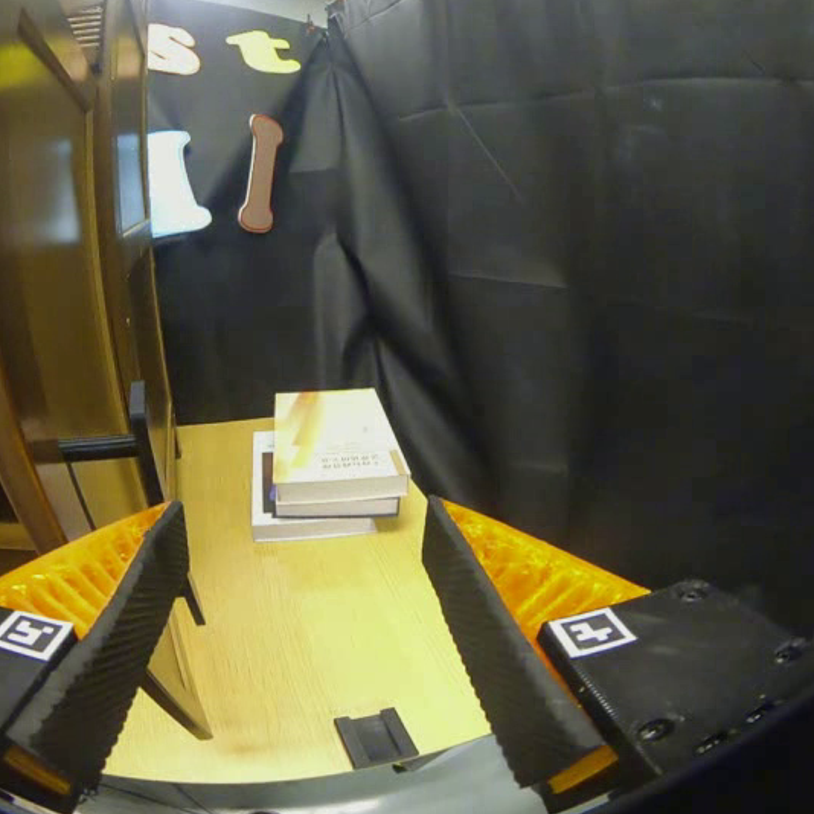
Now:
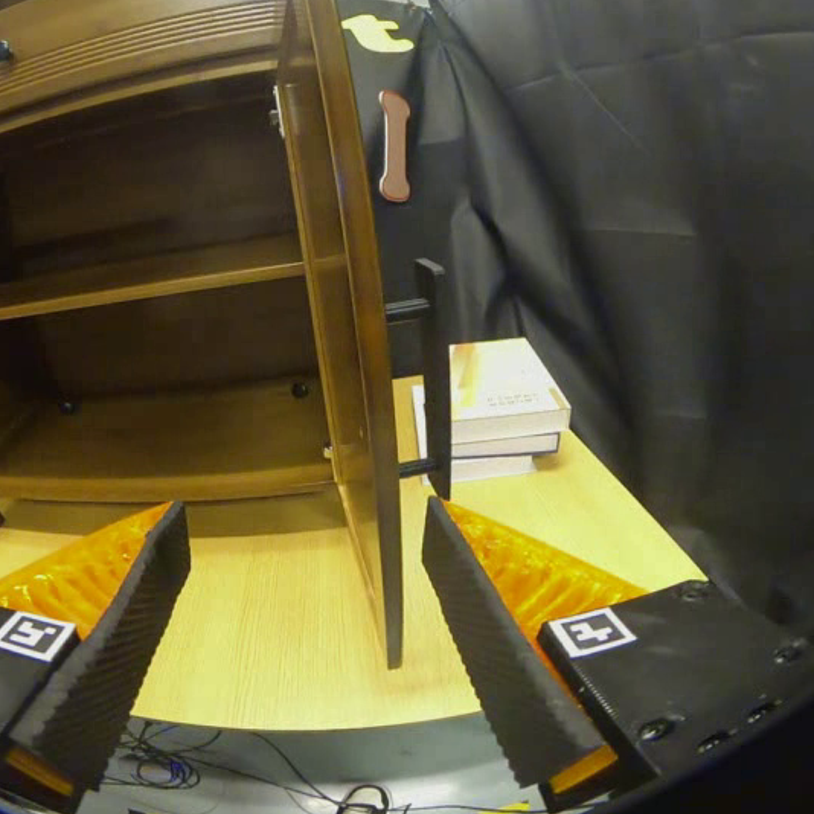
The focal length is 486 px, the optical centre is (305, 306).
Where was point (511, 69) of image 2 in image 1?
[396, 99]
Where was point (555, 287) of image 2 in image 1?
[417, 330]
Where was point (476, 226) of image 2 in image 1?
[340, 261]
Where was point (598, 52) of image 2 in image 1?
[489, 88]
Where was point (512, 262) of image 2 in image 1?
[375, 302]
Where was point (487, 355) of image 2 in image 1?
[329, 409]
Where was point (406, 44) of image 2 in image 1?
[292, 66]
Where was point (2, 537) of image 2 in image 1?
out of view
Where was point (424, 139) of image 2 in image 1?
[296, 167]
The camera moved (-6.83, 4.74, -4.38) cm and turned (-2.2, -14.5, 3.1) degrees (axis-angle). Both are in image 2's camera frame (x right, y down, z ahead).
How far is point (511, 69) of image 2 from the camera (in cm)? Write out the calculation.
Same point in image 1: (396, 99)
Lens distortion: too large to triangulate
Depth by eye: about 98.1 cm
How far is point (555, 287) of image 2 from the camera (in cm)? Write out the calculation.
Same point in image 1: (417, 330)
Lens distortion: too large to triangulate
Depth by eye: about 102.7 cm
